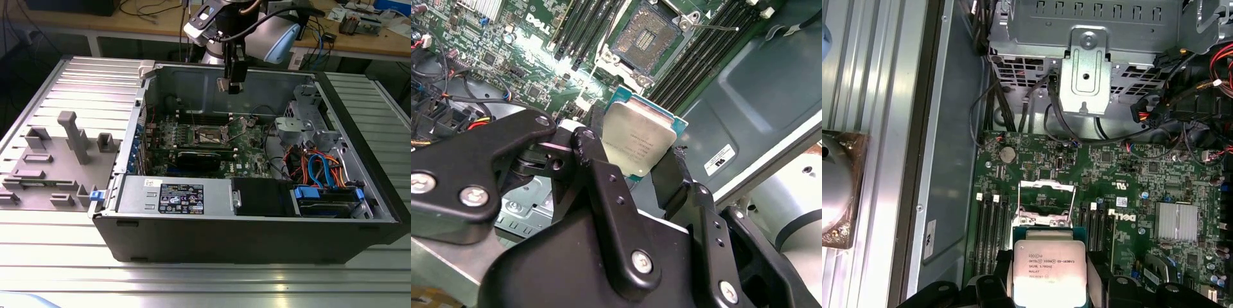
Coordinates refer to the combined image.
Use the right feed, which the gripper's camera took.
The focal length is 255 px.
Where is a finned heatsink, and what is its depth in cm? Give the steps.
Position in the image: (1175, 221)
Edges: (1156, 221), (1197, 224)
Apparent span = sqrt((1197 - 1156)^2 + (224 - 221)^2) = 41 px
Real span: about 4.8 cm
Distance = focal length * real span / apparent span = 255 * 4.8 / 41 = 29.9 cm
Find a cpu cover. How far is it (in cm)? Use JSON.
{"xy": [1045, 183], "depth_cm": 31.7}
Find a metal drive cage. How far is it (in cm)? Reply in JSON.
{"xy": [1085, 58], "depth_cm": 24.4}
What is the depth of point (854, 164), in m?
0.343
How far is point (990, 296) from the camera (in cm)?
9.1
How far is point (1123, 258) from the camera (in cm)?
30.5
